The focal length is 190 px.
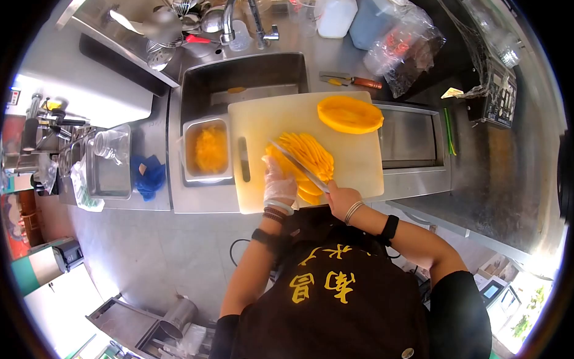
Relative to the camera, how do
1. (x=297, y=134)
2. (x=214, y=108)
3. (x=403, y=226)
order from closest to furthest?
(x=403, y=226)
(x=297, y=134)
(x=214, y=108)

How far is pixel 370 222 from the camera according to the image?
1.116 feet

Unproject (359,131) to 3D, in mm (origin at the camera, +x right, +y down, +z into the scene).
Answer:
(174, -114, 416)

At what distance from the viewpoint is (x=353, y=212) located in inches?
14.35

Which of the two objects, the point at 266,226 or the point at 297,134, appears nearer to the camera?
the point at 266,226

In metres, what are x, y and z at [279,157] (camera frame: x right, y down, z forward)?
(-0.020, -0.054, 0.466)

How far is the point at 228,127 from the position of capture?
0.467 meters

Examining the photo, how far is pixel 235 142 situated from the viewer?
467 mm

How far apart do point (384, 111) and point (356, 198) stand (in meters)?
0.656

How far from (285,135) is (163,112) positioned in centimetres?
42.0

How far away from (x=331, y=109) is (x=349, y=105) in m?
0.047

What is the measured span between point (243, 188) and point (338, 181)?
0.811ft

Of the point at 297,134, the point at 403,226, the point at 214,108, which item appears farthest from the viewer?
the point at 214,108

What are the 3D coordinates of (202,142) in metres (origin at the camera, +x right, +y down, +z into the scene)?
(-0.254, -0.111, 0.517)

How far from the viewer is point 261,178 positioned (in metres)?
0.479

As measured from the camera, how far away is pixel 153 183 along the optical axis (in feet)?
1.644

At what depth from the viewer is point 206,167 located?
1.742 ft

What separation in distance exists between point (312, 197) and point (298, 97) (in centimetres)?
26.7

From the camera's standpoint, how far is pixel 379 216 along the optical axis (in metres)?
0.341

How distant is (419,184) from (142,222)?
1966 millimetres

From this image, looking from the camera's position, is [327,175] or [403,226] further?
[327,175]

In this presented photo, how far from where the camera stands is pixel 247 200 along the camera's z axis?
0.481m
